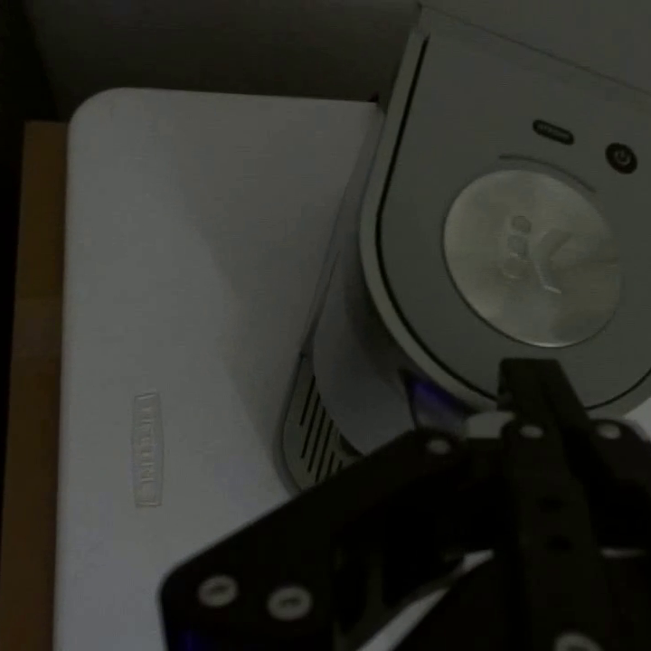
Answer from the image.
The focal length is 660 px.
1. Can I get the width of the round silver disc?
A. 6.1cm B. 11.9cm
A.
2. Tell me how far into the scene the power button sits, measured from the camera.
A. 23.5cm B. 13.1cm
A.
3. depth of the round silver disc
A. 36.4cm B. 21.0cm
B.
